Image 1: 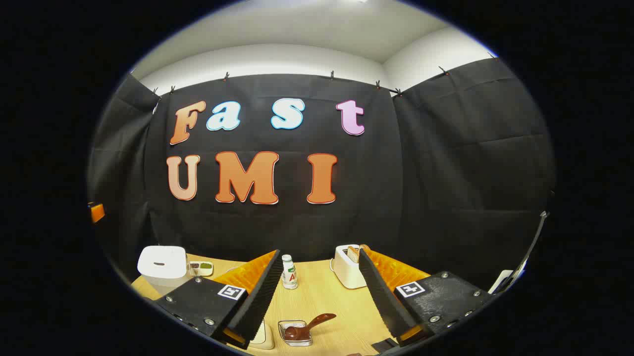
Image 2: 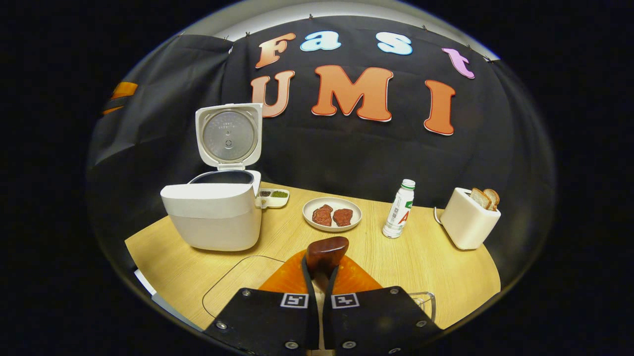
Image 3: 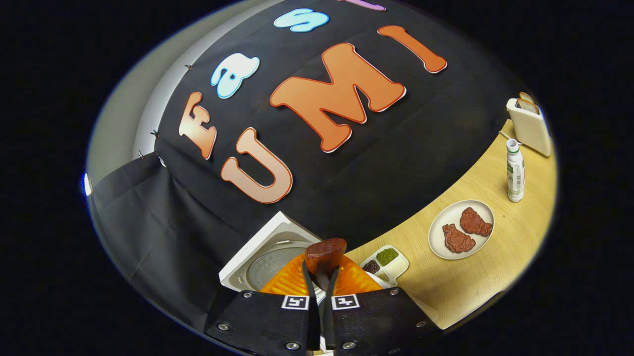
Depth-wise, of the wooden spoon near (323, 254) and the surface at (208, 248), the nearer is the wooden spoon near (323, 254).
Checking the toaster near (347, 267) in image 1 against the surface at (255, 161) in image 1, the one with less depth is the toaster near (347, 267) in image 1.
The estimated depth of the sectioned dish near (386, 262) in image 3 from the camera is 424 mm.
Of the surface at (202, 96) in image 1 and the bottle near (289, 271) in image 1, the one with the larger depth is the surface at (202, 96) in image 1.
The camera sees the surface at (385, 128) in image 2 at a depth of 633 mm.
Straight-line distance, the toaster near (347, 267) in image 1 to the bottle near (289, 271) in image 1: 225 mm.
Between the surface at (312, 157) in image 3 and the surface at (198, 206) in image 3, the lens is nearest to the surface at (312, 157) in image 3.
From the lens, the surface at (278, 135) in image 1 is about 856 mm away.
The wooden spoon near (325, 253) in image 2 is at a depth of 98 mm.
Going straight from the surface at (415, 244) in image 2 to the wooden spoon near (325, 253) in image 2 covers 429 mm.
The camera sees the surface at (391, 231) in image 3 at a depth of 547 mm.
